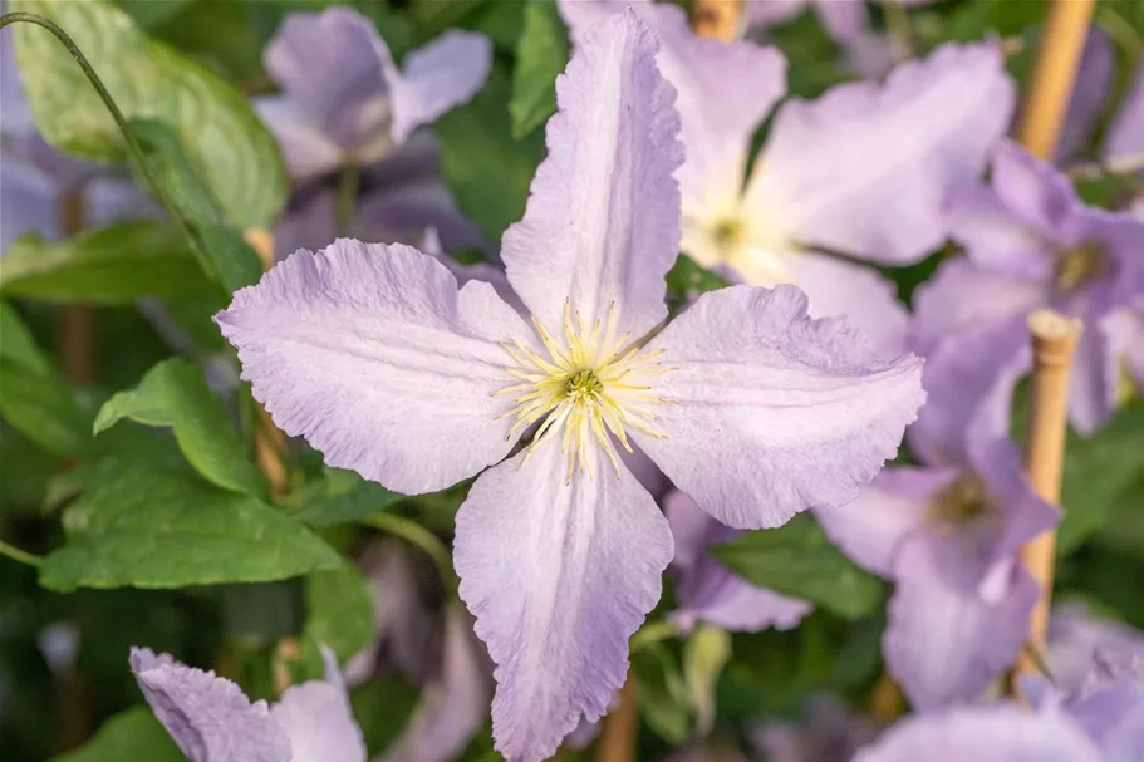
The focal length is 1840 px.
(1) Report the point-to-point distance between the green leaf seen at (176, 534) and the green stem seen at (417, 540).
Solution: about 64 mm
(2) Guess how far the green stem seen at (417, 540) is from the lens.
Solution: about 333 mm
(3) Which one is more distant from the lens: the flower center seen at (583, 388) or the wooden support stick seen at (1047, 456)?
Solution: the wooden support stick
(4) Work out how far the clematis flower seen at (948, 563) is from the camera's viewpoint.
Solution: about 329 mm
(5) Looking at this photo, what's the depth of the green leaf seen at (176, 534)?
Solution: about 278 mm
